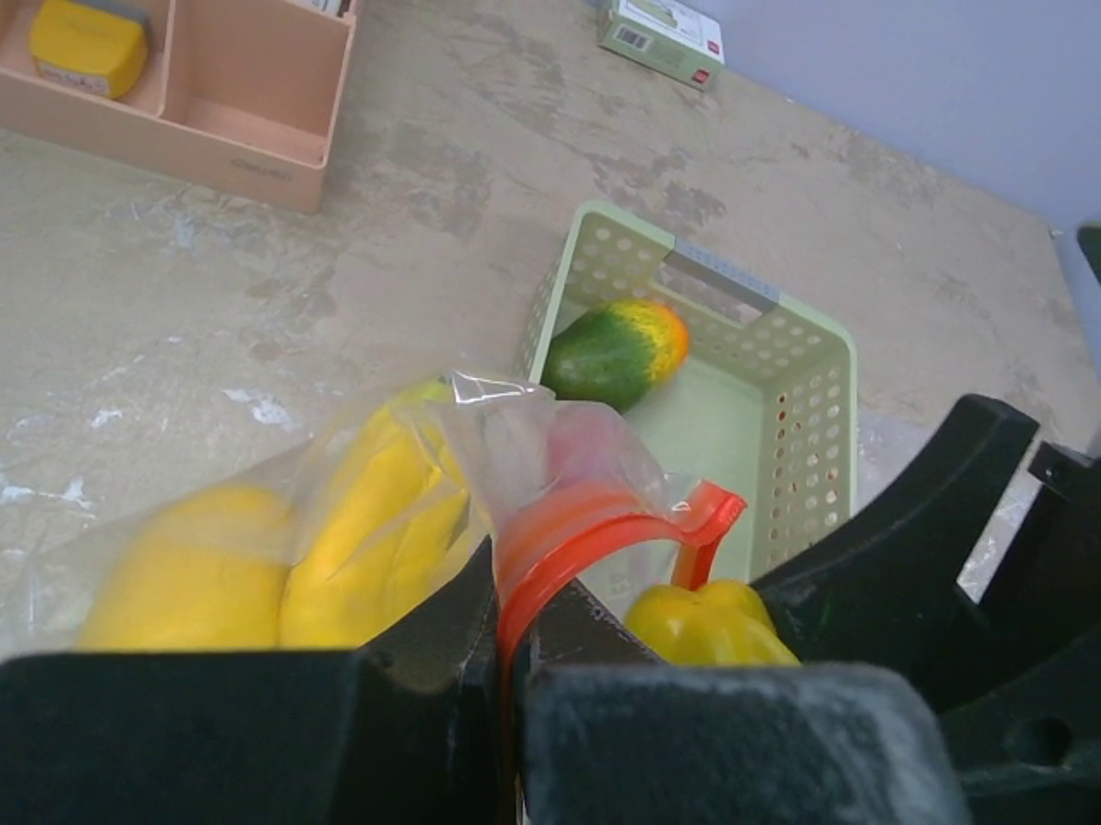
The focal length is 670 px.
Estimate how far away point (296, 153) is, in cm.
41.0
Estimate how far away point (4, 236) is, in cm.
32.8
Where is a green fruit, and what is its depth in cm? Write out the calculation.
Position in the image: (625, 348)
Edges: (583, 314), (644, 393)
Size in pixels = √((644 - 583)² + (393 - 314)²) = 100 px
Physical size ≈ 6.1 cm
Distance = focal length · physical size / size in pixels = 670 · 6.1 / 100 = 40.9 cm
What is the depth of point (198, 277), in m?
0.361
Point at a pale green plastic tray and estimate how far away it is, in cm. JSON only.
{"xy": [754, 416], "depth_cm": 49.0}
